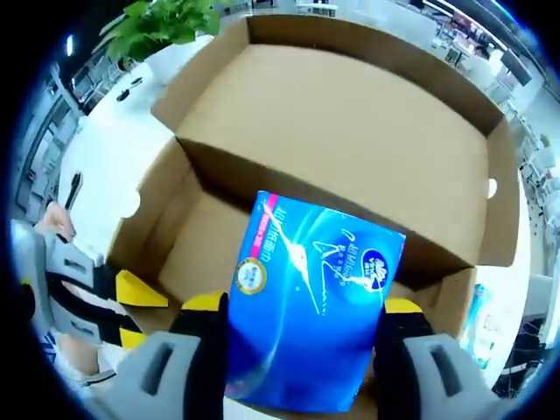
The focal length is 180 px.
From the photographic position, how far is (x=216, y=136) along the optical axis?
0.408ft

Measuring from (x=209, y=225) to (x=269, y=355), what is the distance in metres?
0.151

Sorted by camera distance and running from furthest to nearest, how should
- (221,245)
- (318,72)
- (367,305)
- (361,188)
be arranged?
(221,245) → (318,72) → (361,188) → (367,305)

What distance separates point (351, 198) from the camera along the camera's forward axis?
0.104 metres

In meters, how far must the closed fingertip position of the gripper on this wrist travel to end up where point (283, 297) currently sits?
0.050

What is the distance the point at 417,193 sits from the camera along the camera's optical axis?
0.098m

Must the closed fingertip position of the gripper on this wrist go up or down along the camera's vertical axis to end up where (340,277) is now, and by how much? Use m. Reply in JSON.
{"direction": "up", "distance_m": 0.023}

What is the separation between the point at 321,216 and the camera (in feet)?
0.308

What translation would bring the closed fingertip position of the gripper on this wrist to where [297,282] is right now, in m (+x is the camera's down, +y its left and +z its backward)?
(-0.022, 0.010, 0.042)

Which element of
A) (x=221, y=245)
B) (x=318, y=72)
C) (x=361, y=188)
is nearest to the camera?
(x=361, y=188)

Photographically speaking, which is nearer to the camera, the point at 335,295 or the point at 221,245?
the point at 335,295

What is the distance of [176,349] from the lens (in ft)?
0.141

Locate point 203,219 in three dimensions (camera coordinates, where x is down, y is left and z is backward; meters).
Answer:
(0.007, 0.104, -0.188)

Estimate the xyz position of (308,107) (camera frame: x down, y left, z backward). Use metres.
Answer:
(-0.080, -0.010, -0.122)

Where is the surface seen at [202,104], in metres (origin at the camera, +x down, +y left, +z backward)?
(-0.103, 0.088, -0.135)

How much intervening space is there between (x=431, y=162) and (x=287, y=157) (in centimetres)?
10.2

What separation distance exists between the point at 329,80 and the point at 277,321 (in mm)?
179

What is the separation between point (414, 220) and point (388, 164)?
0.039m

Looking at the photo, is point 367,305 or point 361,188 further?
point 361,188

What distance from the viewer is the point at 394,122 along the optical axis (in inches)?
4.31

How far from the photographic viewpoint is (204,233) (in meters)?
0.183

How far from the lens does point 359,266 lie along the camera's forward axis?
0.087m

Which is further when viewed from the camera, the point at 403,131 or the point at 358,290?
the point at 403,131

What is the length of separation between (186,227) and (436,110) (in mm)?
281

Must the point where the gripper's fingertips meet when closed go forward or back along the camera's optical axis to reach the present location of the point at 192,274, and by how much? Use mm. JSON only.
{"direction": "forward", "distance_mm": 41}

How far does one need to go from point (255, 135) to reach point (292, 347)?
0.444 ft

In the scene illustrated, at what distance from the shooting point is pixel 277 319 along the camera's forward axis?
0.262 feet
